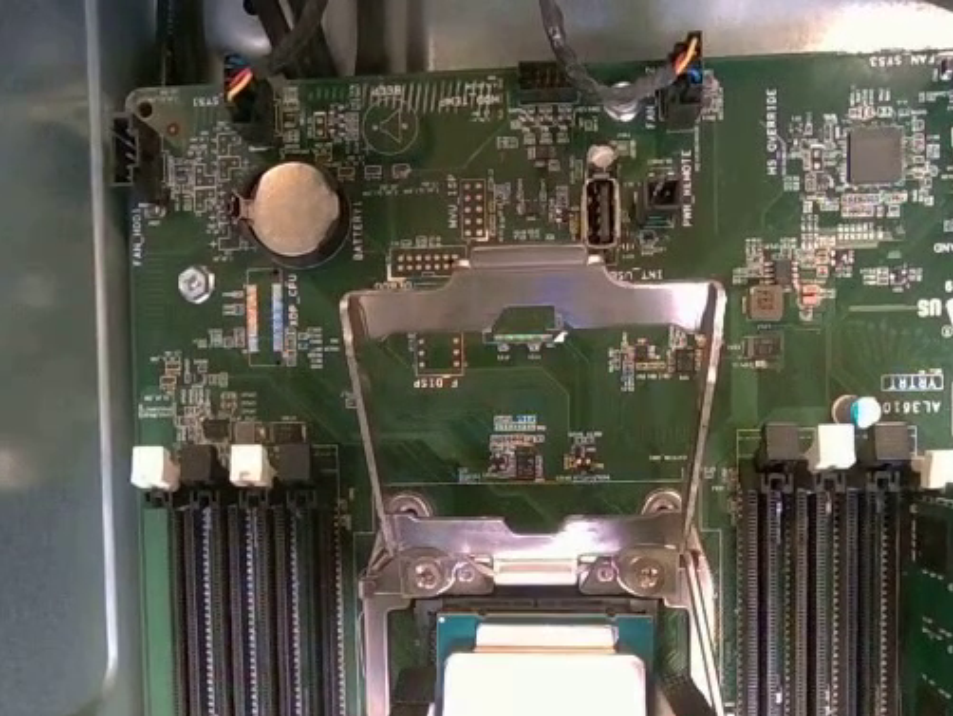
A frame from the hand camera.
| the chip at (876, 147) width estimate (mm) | 11 |
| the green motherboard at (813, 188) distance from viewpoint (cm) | 15.6 |
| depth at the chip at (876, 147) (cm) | 15.4 |
